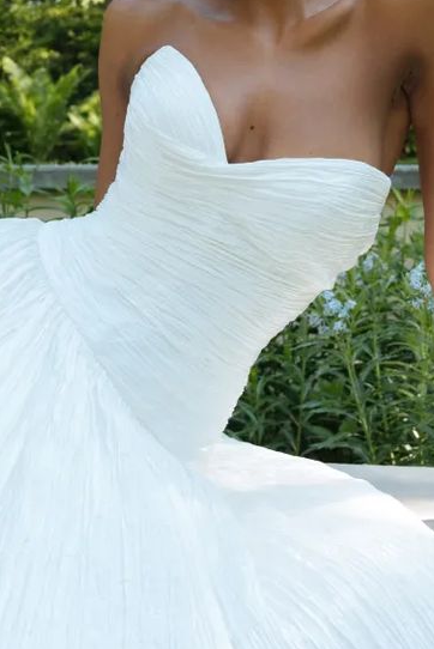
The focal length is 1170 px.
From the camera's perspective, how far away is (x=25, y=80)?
44.4 feet

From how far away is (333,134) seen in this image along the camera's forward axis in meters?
1.73

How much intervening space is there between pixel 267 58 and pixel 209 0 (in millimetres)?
196

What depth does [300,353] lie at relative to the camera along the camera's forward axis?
3349 millimetres

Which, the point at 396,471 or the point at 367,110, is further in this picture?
the point at 396,471

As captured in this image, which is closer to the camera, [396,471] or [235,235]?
[235,235]

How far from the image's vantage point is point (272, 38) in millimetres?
1820

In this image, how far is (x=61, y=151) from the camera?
13589 mm

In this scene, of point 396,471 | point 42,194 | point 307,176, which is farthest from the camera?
point 42,194

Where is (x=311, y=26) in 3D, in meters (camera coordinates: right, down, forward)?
(0.15, -0.46, 1.81)

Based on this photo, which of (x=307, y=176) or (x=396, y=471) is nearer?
(x=307, y=176)

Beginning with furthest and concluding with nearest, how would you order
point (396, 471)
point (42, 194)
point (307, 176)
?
point (42, 194), point (396, 471), point (307, 176)

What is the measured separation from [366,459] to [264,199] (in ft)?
5.44

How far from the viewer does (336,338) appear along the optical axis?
10.7 ft

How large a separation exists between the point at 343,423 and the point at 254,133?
1.60m

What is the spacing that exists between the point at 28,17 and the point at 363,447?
15449 mm

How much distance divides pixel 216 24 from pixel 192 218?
377mm

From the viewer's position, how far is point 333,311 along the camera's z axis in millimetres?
3178

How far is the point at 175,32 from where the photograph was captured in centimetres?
192

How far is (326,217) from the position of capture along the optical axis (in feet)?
5.46

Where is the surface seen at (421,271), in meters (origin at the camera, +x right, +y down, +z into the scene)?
(0.56, -0.15, 3.25)

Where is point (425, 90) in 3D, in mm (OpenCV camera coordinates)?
(320, -362, 1815)

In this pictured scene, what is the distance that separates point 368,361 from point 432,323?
29 cm
